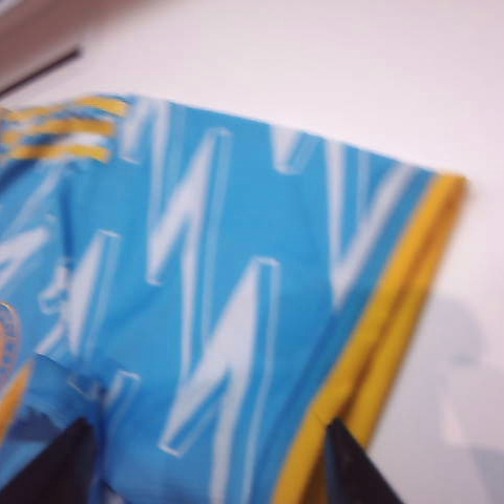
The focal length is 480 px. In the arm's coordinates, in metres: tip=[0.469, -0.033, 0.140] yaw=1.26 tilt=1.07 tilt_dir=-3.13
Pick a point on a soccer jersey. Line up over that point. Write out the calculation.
Soccer jersey: at (189, 278)
Spot straight below the gripper: (375, 456)
Offset right in the image ≈ -0.092 m
Offset up in the image ≈ 0.087 m
Image right, in the arm's axes = (cos(yaw), sin(yaw)) = (cos(1.26), sin(1.26)) = (0.306, 0.952)
Image up, in the arm's axes = (-sin(yaw), cos(yaw)) = (-0.952, 0.306)
Move = offset right × image right + offset up × image up = -0.092 × (0.306, 0.952) + 0.087 × (-0.952, 0.306) = (-0.111, -0.061) m
Target = tip + move = (0.469, -0.033) + (-0.111, -0.061) = (0.358, -0.094) m
Length of the move = √((-0.111)² + (-0.061)²) = 0.127 m
Lined up to begin with (within 0.02 m)? 0.127 ≥ 0.02, so no
